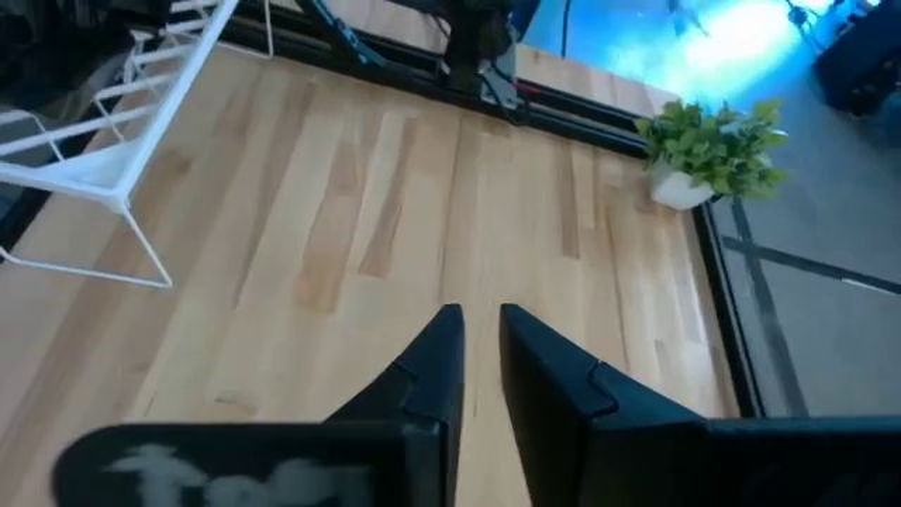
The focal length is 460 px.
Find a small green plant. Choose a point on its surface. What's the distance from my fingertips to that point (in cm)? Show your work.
Where the fingertips would meet: pixel (492, 327), depth: about 10.9 cm
Small green plant: pixel (711, 148), depth: about 53.0 cm
Forward = object depth - fingertip depth = 53.0 - 10.9 = 42.1 cm
Right of the fingertips: about 29.6 cm
Down from the fingertips: about -13.6 cm
Distance = sqrt(forward^2 + right^2 + down^2) = sqrt(42.1^2 + 29.6^2 + (-13.6)^2) = 53.2 cm
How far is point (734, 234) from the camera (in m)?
1.97
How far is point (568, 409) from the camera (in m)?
0.06
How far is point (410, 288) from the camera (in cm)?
46.8
